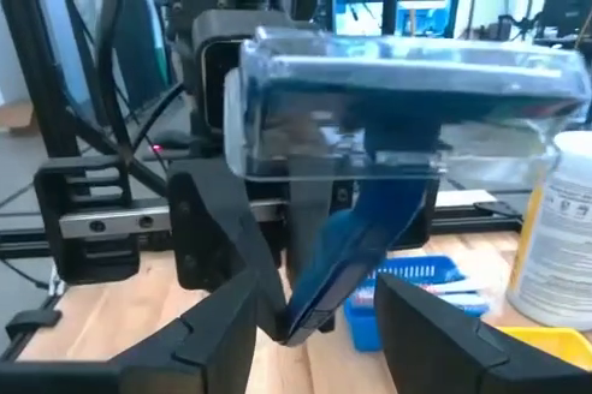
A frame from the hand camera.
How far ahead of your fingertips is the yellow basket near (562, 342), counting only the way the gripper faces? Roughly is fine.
22 cm.
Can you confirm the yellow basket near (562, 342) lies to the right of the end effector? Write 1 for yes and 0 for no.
1
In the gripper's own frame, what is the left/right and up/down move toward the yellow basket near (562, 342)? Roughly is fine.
Right: 26 cm, down: 19 cm.
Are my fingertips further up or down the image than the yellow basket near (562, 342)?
Up.
